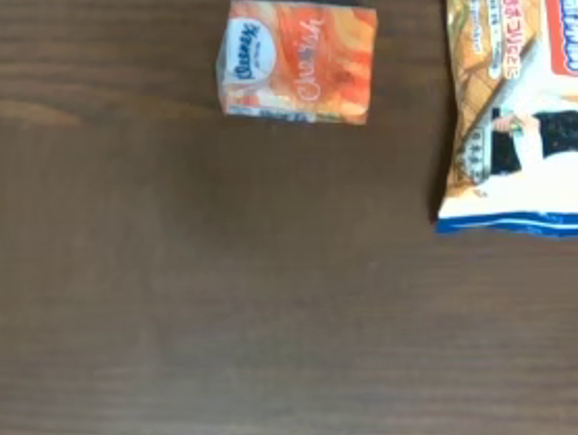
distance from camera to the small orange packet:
32.8cm
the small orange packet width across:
7.3cm
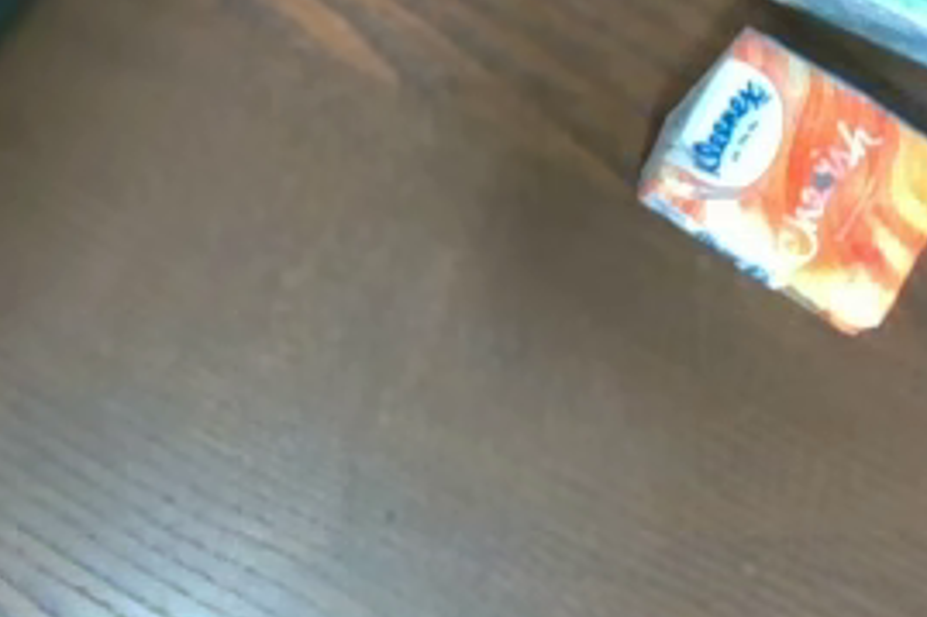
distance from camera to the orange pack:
29.8cm
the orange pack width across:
7.4cm
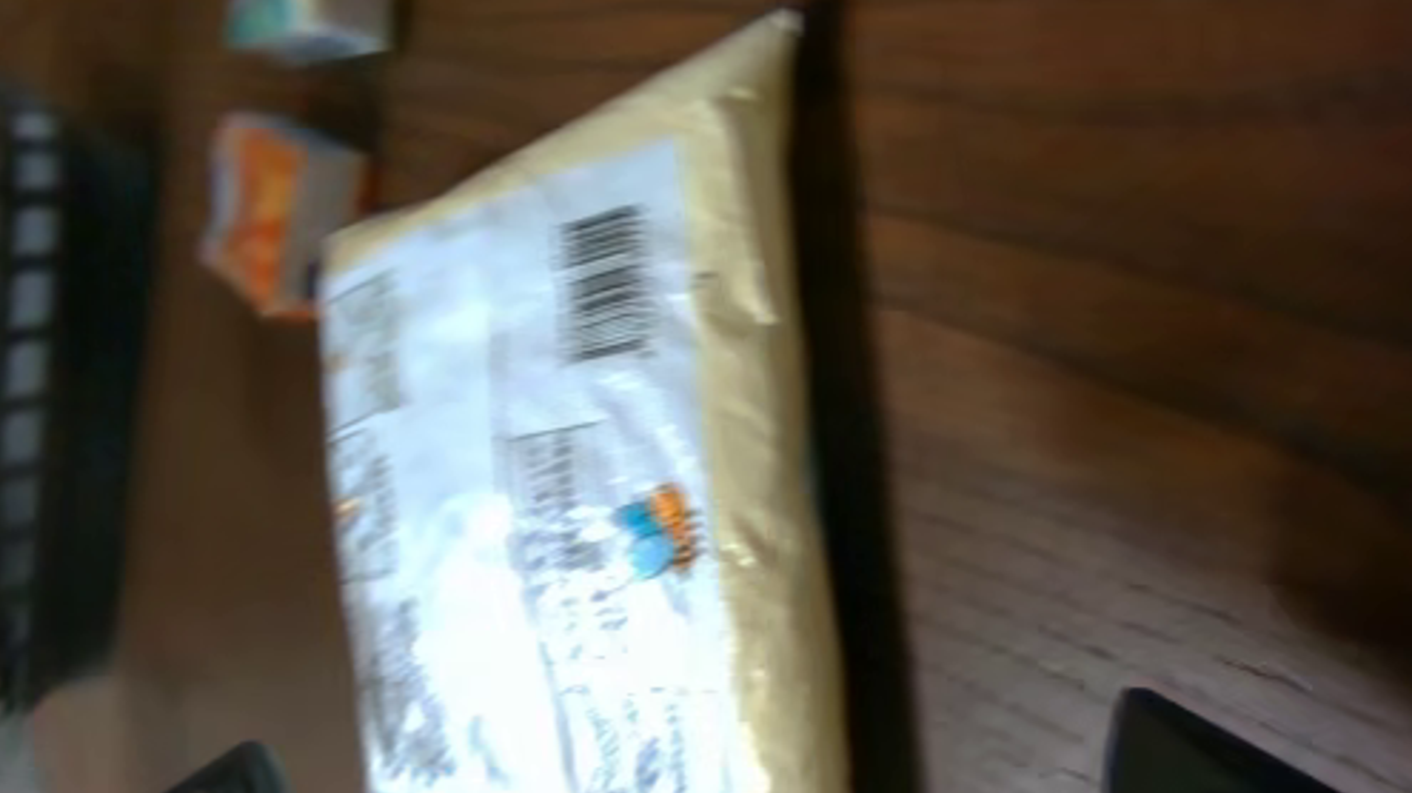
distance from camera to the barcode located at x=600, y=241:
15.7cm
